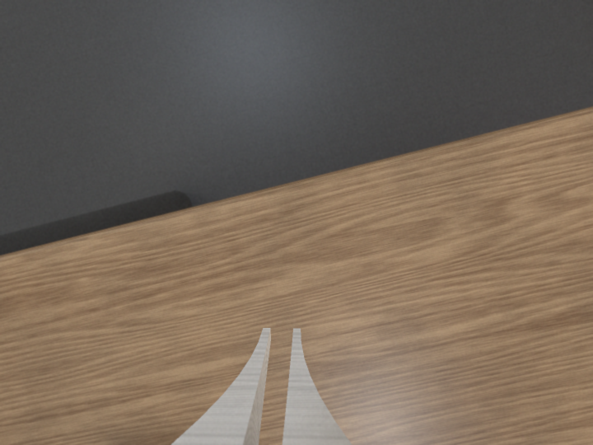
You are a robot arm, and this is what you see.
Is the spot at (416, 437) farther from the camera than the spot at (444, 102), or is it the other way around? -> The spot at (444, 102).
ok so the spot at (310, 128) and the spot at (547, 444), which one is further away from the camera in this shot -> The spot at (310, 128).
Depth reading at the spot at (420, 5)? -> About 1029 millimeters.
Estimate how far the spot at (2, 17) lies from the spot at (416, 437) in the physical scene. -> About 1352 millimeters.
How far do you reckon the spot at (254, 152) is from the spot at (547, 444)? -> About 945 millimeters.
Work out how far the spot at (254, 152) is from the camera's viewpoint. -> About 1107 millimeters.
Camera-to-spot at (2, 17) range? -> About 1082 millimeters.
